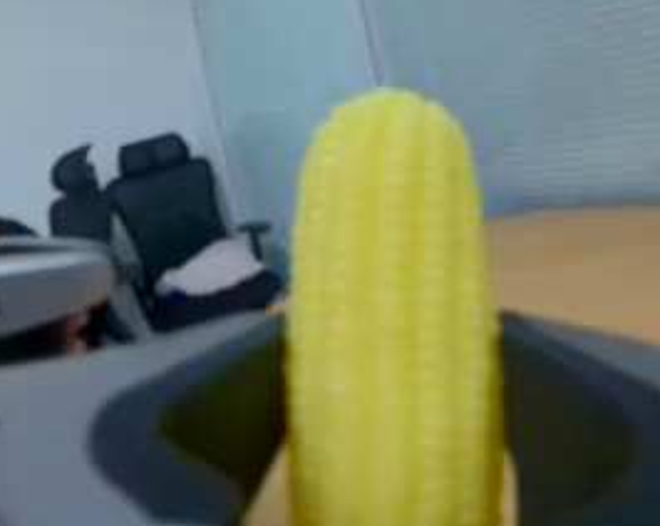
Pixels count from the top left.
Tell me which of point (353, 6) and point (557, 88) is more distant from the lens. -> point (353, 6)
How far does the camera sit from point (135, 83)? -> 166.6 centimeters
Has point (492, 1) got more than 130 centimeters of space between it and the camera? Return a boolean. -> false
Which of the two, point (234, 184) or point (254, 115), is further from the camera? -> point (234, 184)
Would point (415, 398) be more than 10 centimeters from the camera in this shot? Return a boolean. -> false
